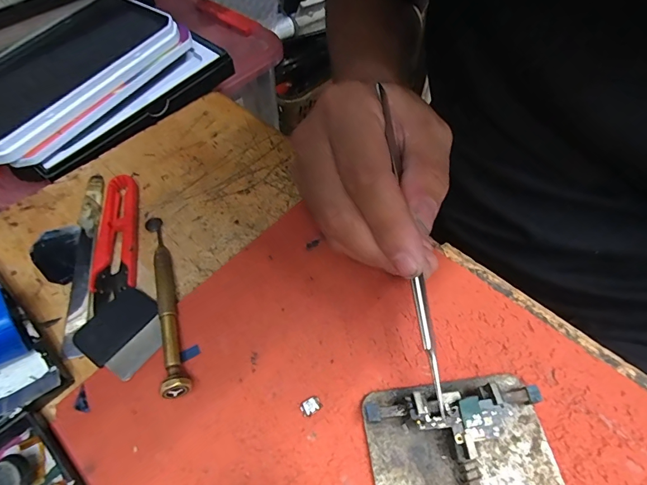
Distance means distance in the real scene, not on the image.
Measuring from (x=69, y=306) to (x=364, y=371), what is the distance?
0.169 metres

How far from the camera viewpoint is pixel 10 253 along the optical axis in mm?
234

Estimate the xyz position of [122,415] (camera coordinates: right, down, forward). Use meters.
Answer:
(-0.095, 0.082, 0.182)

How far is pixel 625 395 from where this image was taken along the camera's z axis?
0.187 m

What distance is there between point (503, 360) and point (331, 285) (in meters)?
0.098

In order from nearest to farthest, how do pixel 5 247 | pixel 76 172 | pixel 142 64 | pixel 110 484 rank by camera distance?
1. pixel 110 484
2. pixel 5 247
3. pixel 76 172
4. pixel 142 64

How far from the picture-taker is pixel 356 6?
32.1 cm

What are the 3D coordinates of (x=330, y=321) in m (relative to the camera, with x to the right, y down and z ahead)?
(0.004, 0.043, 0.209)

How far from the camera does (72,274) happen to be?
0.746 feet

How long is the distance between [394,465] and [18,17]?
49.8cm

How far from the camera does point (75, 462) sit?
173mm

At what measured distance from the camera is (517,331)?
0.675 ft

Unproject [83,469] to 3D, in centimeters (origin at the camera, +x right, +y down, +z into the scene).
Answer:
(-10.7, 10.1, 17.1)

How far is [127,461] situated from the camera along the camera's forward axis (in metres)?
0.171

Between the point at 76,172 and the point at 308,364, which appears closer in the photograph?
the point at 308,364

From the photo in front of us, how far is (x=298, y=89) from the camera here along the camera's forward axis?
0.503 m

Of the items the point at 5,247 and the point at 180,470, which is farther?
the point at 5,247

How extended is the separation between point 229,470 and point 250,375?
0.041 metres

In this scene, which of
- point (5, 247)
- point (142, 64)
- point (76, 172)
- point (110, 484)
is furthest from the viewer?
point (142, 64)

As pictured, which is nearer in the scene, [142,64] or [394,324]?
[394,324]

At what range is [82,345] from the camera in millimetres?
197

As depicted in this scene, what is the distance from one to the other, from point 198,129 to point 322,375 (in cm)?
21.0

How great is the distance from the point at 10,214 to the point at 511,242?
36.2 centimetres
